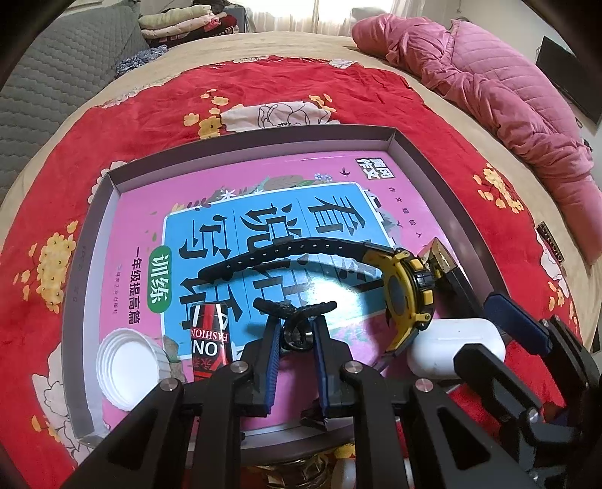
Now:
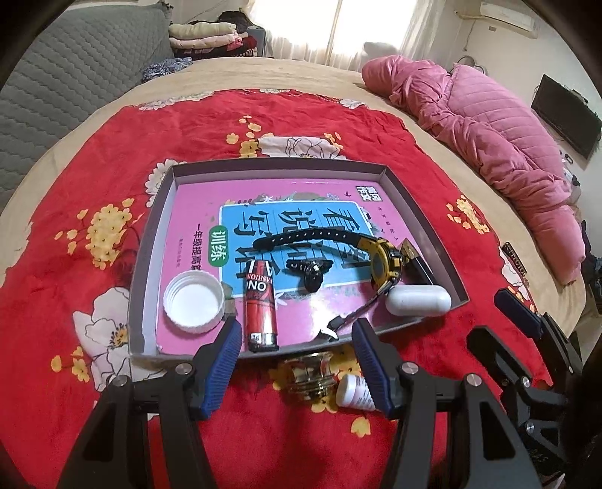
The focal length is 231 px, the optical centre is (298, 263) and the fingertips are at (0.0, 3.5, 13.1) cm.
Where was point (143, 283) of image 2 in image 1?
[76, 341]
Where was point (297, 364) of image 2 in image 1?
[271, 472]
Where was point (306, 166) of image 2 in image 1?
[284, 139]
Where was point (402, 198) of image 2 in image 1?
[422, 172]
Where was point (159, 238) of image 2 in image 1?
[95, 273]
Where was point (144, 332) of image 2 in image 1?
[89, 406]
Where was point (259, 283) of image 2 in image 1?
[208, 343]
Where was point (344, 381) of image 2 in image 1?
[340, 468]
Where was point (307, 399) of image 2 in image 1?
out of view
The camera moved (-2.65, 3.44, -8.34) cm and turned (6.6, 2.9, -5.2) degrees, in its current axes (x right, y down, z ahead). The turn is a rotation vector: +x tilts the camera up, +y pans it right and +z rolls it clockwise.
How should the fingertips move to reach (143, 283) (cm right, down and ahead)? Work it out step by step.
Match in image 1: (76, 341)
Lens distortion: too large to triangulate
Estimated depth ≈ 16.3 cm
Right of the camera ≈ -13.1 cm
Down from the camera ≈ 1.7 cm
From the fingertips = (right, down, depth) − fingertips = (-13.1, 1.7, 16.3) − (0.0, 3.5, 13.1) = (-13.1, -1.8, 3.2) cm
Between the fingers? no
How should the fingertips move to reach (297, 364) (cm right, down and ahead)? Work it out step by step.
Match in image 1: (271, 472)
Lens distortion: too large to triangulate
Estimated depth ≈ 14.8 cm
Right of the camera ≈ -0.1 cm
Down from the camera ≈ 7.0 cm
From the fingertips = (right, down, depth) − fingertips = (-0.1, 7.0, 14.8) − (0.0, 3.5, 13.1) = (-0.1, 3.5, 1.7) cm
Between the fingers? no
